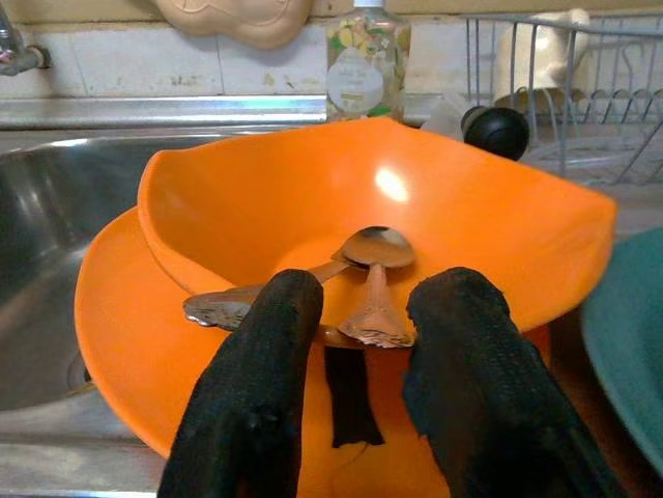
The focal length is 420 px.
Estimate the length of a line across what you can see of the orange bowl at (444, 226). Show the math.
Physical span: about 19.0 cm
Edge pixels: (140, 185), (610, 249)
Span in the image = sqrt((610 - 140)^2 + (249 - 185)^2) = 474 px
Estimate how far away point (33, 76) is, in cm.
54.6
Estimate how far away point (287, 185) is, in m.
0.253
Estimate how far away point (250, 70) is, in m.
0.524
